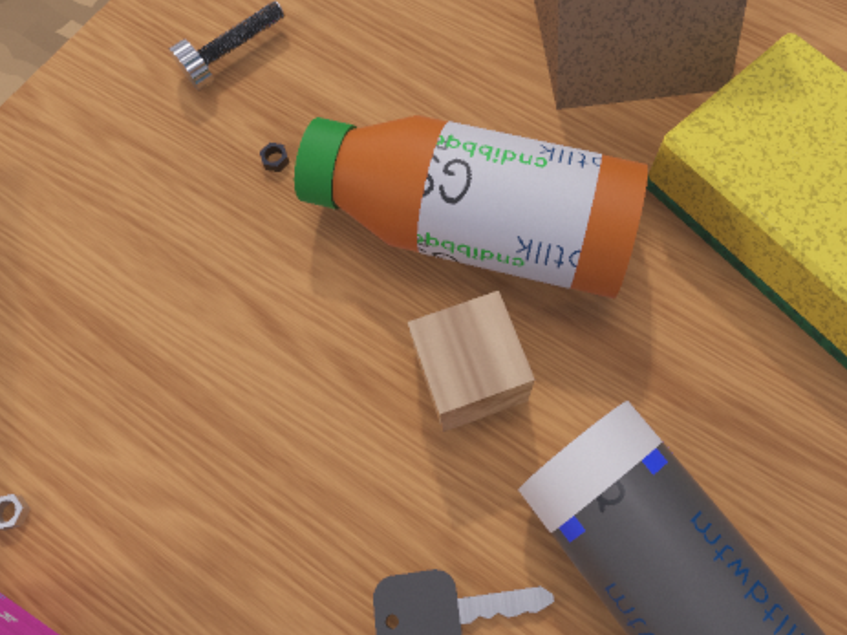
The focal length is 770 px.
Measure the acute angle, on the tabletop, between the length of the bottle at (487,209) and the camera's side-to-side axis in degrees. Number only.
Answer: 16
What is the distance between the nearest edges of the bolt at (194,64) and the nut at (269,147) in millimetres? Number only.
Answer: 37
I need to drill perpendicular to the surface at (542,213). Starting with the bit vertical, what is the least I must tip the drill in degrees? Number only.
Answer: 27
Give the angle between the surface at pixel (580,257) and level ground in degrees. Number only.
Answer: 56
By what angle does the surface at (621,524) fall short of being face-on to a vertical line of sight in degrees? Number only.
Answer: 20
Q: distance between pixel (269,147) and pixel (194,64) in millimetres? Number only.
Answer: 43
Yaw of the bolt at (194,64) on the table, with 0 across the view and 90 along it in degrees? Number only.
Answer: 39
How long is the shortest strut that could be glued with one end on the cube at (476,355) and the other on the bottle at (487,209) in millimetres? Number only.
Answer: 11
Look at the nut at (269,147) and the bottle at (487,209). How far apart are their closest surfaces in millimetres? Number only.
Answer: 16
